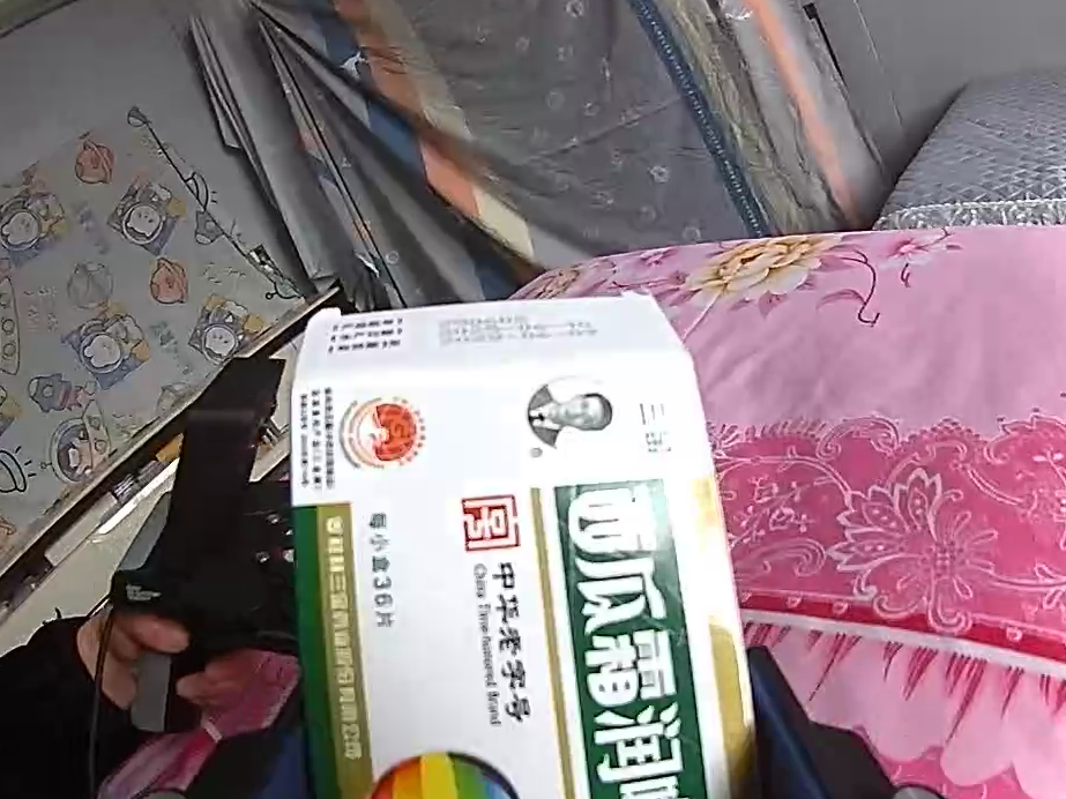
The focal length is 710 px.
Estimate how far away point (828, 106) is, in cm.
120.7
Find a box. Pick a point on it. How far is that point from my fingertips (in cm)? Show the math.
Where the fingertips would meet: pixel (544, 683), depth: about 12.9 cm
Box: pixel (528, 628), depth: about 9.9 cm
Ahead = object depth - fingertip depth = 9.9 - 12.9 = -3.0 cm
Right of the fingertips: about -0.3 cm
Down from the fingertips: about -1.7 cm
Straight-line distance = sqrt(ahead^2 + right^2 + down^2) = sqrt((-3.0)^2 + (-0.3)^2 + (-1.7)^2) = 3.5 cm
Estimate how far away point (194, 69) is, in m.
2.248
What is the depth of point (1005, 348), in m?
0.312
